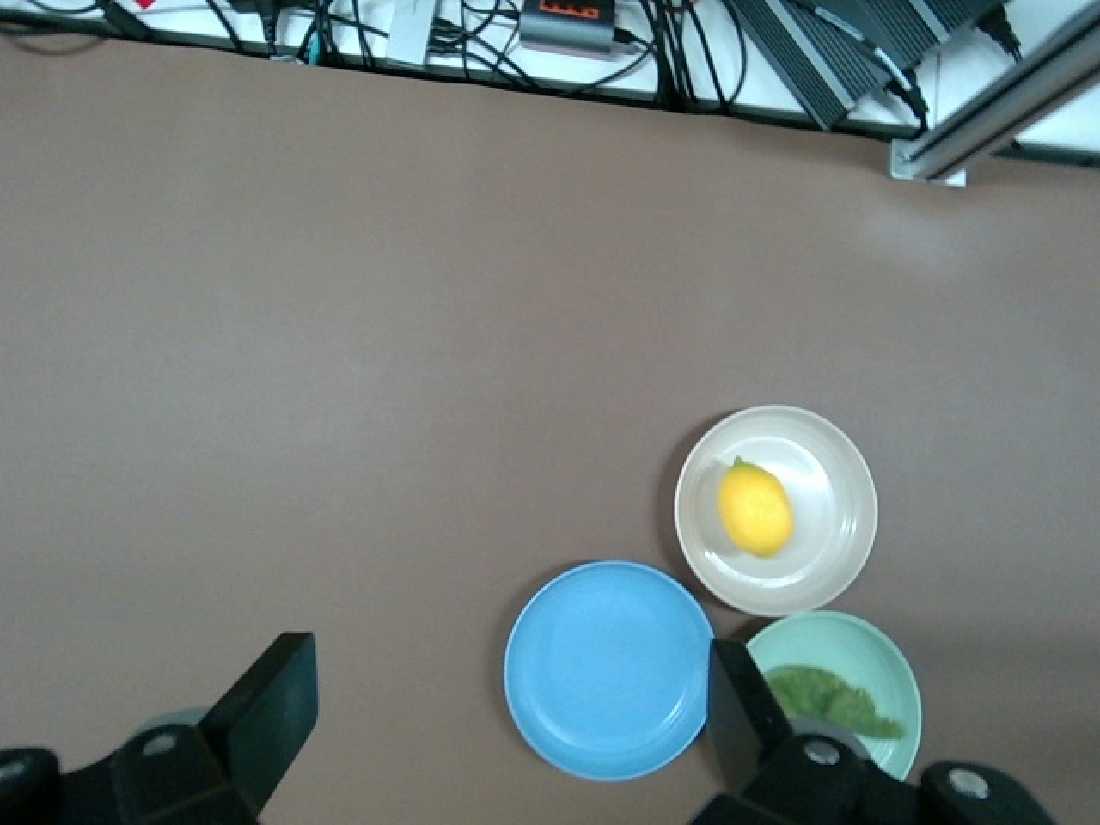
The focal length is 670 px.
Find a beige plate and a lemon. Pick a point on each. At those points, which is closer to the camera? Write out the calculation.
Beige plate: pixel (832, 482), depth ≈ 64.7 cm
Lemon: pixel (755, 511), depth ≈ 58.2 cm
Compare the depths: 58.2 < 64.7
Answer: lemon
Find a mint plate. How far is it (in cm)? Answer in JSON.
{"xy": [882, 662], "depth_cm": 63.6}
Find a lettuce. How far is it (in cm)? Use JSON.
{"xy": [834, 702], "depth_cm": 63.2}
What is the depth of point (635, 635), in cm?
63.1
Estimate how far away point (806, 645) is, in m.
0.638
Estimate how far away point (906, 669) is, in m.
0.631
